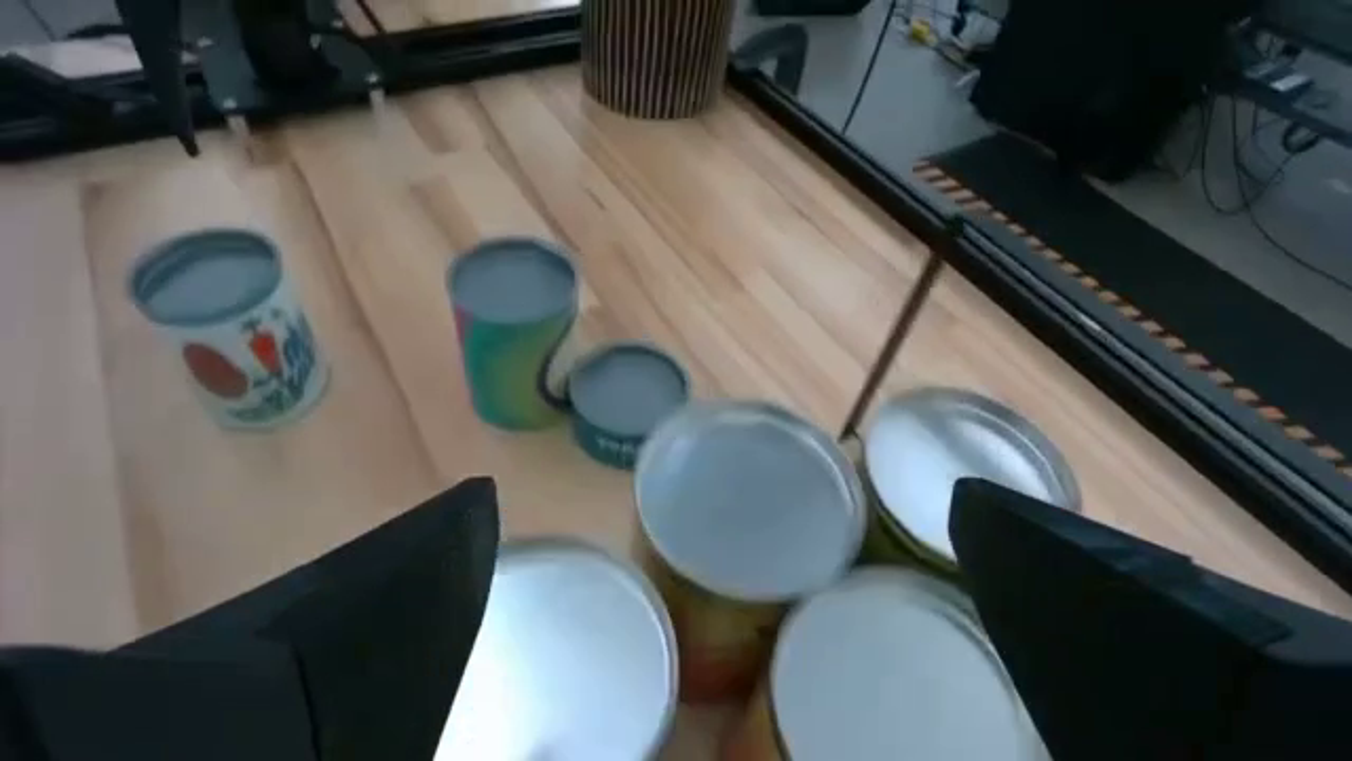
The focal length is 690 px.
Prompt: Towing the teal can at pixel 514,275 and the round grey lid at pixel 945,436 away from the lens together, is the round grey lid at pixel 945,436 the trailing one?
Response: Yes.

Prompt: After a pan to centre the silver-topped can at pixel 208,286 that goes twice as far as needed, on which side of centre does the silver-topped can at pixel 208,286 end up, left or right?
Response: Right.

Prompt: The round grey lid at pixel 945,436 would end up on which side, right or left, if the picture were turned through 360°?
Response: Right.

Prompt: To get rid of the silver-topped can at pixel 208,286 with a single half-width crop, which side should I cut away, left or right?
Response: Left.

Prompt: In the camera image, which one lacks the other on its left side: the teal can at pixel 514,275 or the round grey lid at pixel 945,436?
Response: The teal can.

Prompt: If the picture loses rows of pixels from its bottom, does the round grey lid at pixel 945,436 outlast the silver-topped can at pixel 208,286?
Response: No.

